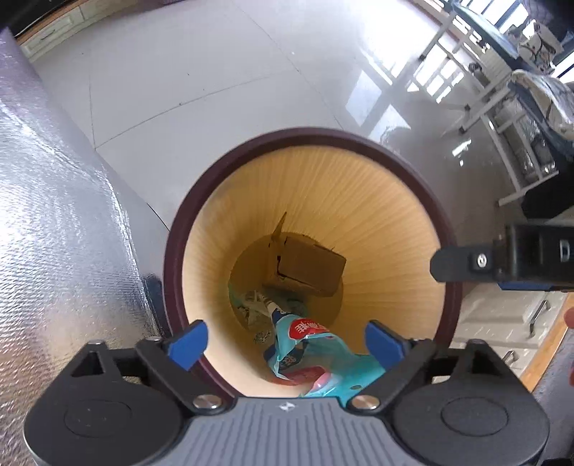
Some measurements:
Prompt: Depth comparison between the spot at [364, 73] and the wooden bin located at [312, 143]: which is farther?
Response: The spot at [364, 73]

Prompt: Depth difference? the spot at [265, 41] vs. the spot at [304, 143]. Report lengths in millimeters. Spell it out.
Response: Six hundred thirty-nine millimetres

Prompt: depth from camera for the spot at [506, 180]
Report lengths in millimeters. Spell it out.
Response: Nine hundred thirty-seven millimetres

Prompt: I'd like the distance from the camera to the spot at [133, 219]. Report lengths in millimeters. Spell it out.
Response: Three hundred seventy-seven millimetres

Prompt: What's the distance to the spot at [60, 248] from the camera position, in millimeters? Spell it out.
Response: One hundred seventy-two millimetres

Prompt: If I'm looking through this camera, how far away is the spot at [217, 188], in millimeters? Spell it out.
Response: One hundred ninety-seven millimetres

